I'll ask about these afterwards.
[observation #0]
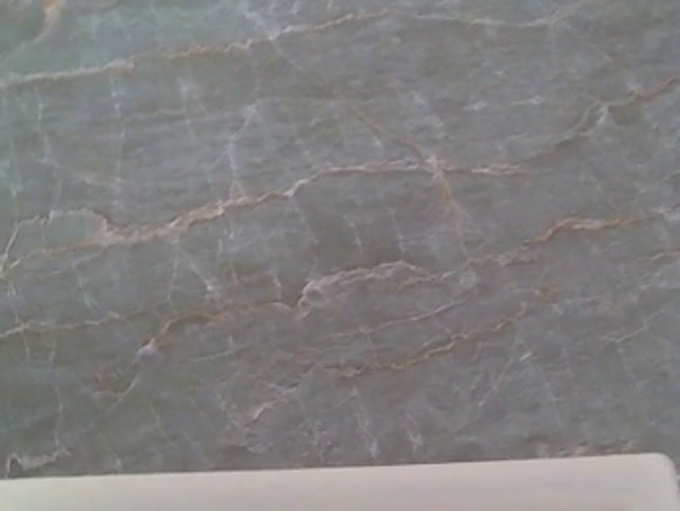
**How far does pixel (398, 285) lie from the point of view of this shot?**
Around 23.9 cm.

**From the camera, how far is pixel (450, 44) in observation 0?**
Pixel (450, 44) in observation 0 sits about 29.5 cm away.

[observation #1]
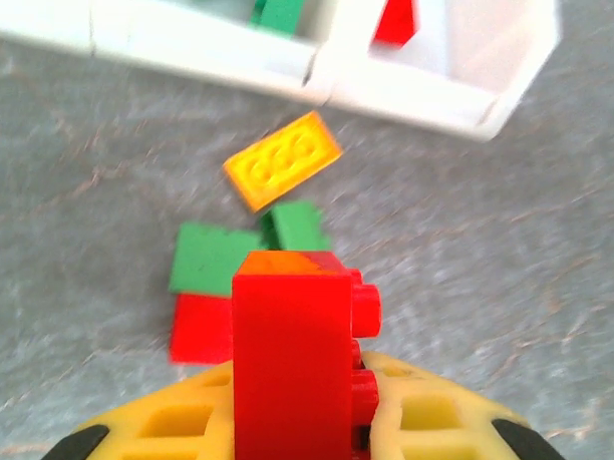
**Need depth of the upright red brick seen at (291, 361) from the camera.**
Its depth is about 6.2 cm.

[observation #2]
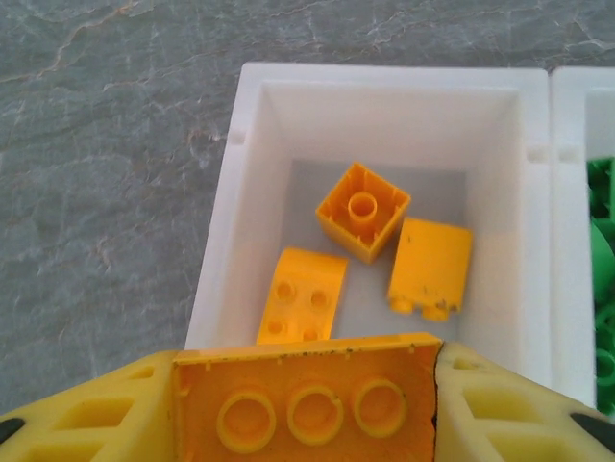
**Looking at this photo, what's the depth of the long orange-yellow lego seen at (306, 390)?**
Maybe 6.9 cm.

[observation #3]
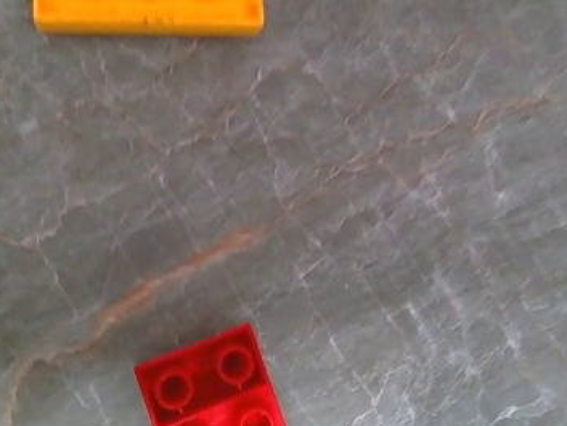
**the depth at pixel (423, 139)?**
About 20.3 cm from the camera.

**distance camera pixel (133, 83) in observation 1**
It's about 21.7 cm away.

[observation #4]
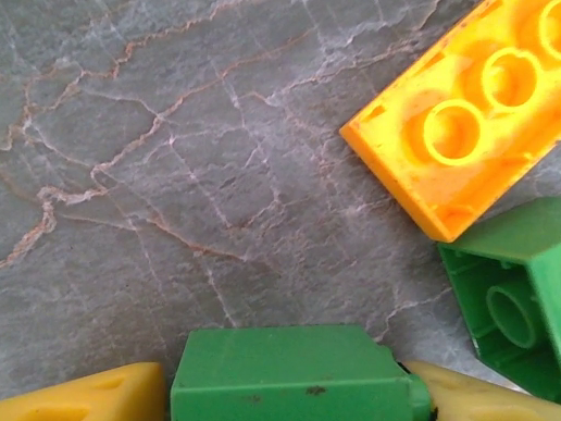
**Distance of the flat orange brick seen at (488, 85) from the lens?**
9.1 cm, roughly.

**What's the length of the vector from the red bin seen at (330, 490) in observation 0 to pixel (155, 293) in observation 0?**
Estimated: 12.5 cm.

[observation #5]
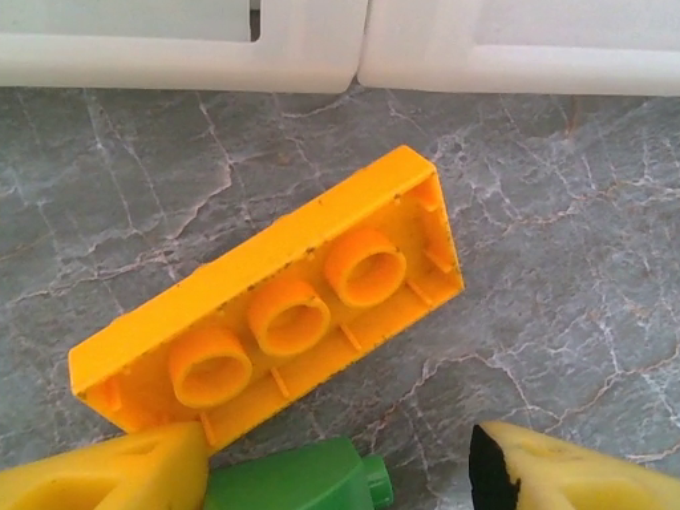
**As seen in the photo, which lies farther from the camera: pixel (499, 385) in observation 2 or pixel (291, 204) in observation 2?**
Pixel (291, 204) in observation 2 is deeper.

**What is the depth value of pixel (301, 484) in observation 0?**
Maybe 12.8 cm.

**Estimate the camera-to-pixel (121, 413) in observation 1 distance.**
It's about 6.7 cm away.

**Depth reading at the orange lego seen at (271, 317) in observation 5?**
Approximately 8.2 cm.

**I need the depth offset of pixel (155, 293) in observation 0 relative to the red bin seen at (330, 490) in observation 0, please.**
10.9 cm more distance.

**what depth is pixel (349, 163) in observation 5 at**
That's 11.0 cm.

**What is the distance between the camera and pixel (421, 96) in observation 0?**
Estimated at 28.0 cm.

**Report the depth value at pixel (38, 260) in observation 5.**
Maybe 10.0 cm.

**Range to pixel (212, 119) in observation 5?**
Looks like 10.6 cm.

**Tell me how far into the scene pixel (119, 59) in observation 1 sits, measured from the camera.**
About 21.6 cm from the camera.

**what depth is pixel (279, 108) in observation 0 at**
Roughly 27.5 cm from the viewpoint.

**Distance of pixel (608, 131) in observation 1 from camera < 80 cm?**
yes

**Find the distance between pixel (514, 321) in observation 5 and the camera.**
Depth: 11.5 cm.

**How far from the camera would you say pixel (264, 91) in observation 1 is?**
I'd say 24.3 cm.

